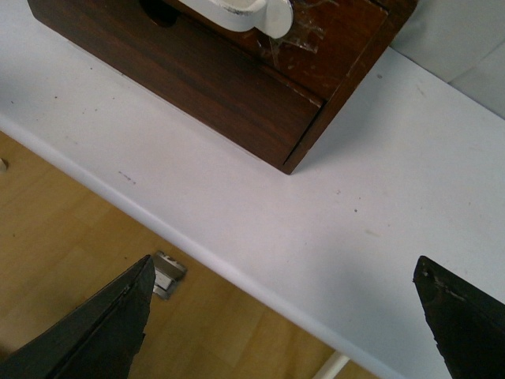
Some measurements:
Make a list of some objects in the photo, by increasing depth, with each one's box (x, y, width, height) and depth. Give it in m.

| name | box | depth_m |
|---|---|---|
| dark brown wooden box | [28, 0, 389, 174] | 0.276 |
| silver metal object | [152, 251, 35, 49] | 1.015 |

